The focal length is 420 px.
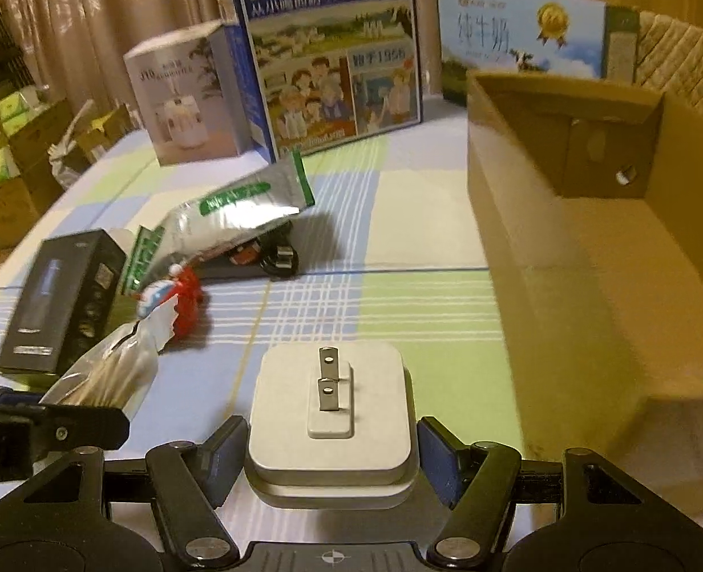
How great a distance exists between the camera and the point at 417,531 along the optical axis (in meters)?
0.19

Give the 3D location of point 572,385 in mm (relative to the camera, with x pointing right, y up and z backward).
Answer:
(83, -35, -141)

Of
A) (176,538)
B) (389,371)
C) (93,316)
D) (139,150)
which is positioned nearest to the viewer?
(176,538)

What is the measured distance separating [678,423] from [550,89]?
12.89 inches

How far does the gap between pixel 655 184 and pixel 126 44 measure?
5.772 feet

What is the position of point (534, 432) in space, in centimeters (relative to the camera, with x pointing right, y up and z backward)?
(9.2, -7.0, -19.0)

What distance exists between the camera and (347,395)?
131mm

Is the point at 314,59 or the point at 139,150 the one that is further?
the point at 139,150

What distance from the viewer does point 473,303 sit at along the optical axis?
0.995 ft

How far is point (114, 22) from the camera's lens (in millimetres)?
1254

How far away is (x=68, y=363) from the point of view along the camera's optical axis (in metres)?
0.25

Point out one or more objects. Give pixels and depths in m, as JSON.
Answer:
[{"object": "white humidifier box", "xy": [185, 94], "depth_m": 0.485}, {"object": "open cardboard box", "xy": [635, 282], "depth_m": 0.298}, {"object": "white plug adapter", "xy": [330, 419], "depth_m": 0.124}]

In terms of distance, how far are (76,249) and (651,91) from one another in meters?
0.53

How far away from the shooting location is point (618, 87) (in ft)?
1.01

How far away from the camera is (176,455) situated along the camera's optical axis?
8.3 centimetres

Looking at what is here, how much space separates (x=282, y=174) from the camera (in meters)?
0.35

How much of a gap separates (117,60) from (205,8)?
1.505 ft

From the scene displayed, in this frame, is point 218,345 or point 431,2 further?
point 431,2
